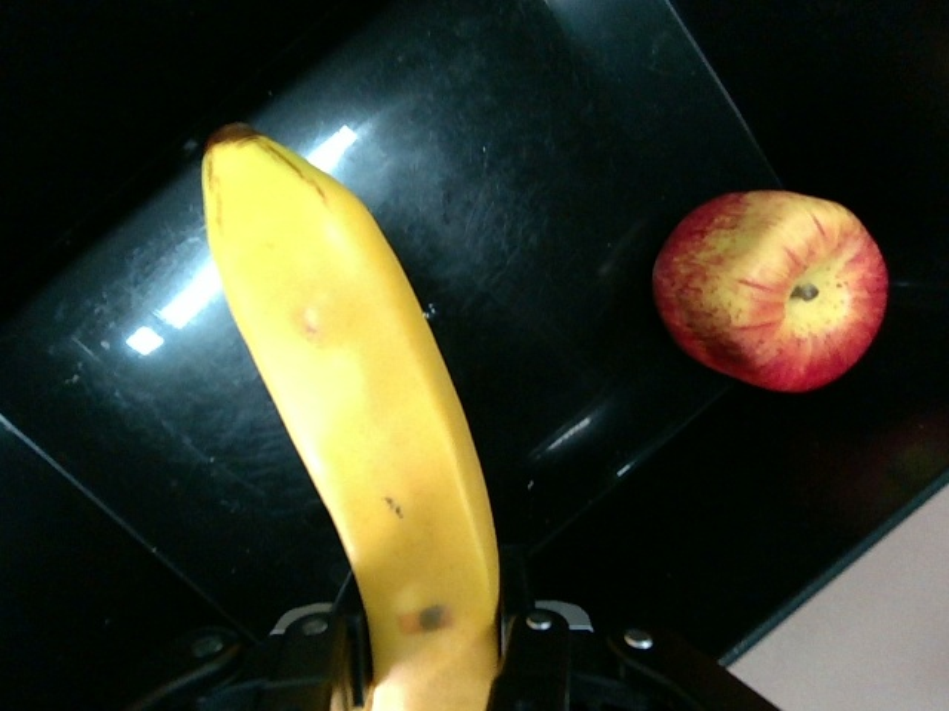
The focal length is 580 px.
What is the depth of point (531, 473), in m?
0.251
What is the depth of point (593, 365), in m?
0.246
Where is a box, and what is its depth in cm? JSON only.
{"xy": [562, 194], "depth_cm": 23.1}
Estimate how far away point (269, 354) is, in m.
0.112
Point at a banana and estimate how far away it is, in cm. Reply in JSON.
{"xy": [364, 430], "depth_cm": 11.3}
